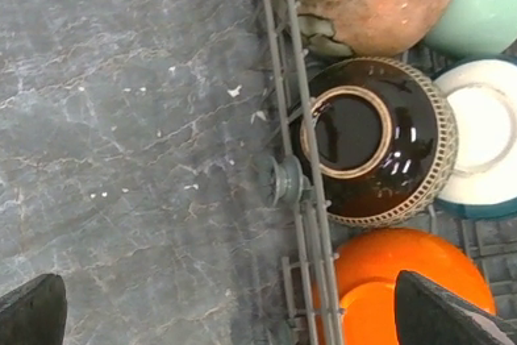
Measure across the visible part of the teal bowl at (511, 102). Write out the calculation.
Actual span ~ 10.1 cm
Opposite edges: (508, 57), (508, 217)
Apparent span = 217 - 57 = 160 px
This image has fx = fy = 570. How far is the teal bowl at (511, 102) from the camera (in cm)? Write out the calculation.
Depth = focal length * actual span / apparent span = 570 * 10.1 / 160 = 36.0 cm
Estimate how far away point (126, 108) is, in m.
0.38
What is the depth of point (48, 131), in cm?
36.4
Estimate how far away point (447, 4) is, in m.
0.36
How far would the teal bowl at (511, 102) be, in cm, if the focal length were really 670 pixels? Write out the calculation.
Depth = focal length * actual span / apparent span = 670 * 10.1 / 160 = 42.3 cm
